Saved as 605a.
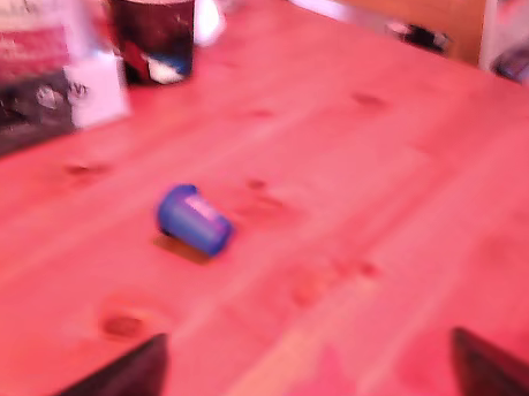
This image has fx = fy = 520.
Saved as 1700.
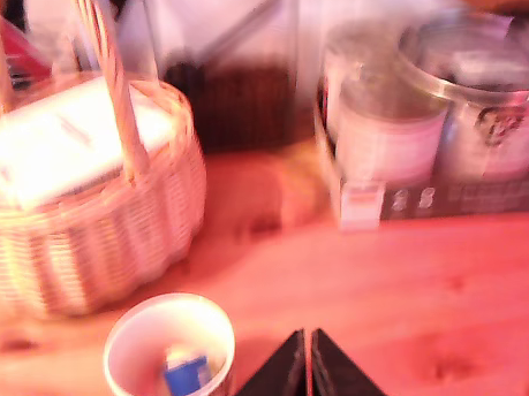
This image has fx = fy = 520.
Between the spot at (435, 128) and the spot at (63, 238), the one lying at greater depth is the spot at (435, 128).
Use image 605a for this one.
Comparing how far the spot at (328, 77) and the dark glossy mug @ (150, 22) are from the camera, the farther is the spot at (328, 77).
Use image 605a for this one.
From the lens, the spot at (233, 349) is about 27.0 cm away.
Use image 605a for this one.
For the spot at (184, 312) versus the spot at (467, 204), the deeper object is the spot at (467, 204).
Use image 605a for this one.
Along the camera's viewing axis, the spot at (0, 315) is 28.1 cm out.
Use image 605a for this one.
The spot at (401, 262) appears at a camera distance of 32.7 cm.
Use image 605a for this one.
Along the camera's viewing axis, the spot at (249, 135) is 44.1 cm out.
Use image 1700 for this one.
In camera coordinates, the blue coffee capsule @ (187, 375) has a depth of 34.2 cm.
